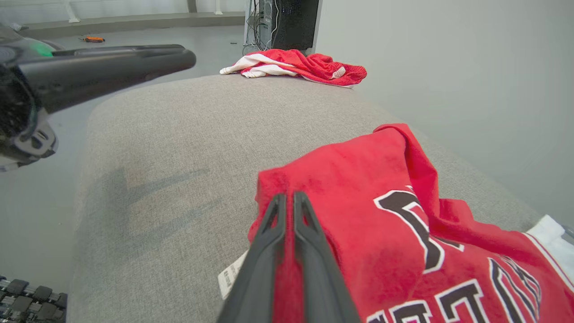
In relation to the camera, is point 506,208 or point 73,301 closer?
point 73,301

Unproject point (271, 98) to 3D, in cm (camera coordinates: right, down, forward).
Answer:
(-2.7, -13.9, 37.5)

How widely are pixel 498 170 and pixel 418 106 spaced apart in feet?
0.827

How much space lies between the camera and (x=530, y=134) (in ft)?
1.400

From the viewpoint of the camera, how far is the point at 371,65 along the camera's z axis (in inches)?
28.14

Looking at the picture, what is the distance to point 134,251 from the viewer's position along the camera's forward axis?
0.184 metres

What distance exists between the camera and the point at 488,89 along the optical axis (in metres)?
0.469

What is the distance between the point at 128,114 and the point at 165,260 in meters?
0.268

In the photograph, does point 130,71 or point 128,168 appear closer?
point 130,71

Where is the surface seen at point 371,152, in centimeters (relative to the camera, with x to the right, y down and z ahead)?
(6.3, -2.0, 16.3)

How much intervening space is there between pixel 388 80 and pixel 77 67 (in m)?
0.756

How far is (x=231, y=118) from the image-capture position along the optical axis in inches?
12.47

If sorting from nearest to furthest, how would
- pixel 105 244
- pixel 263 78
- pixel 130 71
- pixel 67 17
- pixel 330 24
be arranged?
1. pixel 130 71
2. pixel 105 244
3. pixel 263 78
4. pixel 330 24
5. pixel 67 17

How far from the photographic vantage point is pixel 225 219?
200mm

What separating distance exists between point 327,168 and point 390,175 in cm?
5.9

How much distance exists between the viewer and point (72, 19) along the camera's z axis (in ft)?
6.218

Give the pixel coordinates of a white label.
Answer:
[231,274]

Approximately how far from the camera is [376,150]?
16.7 centimetres
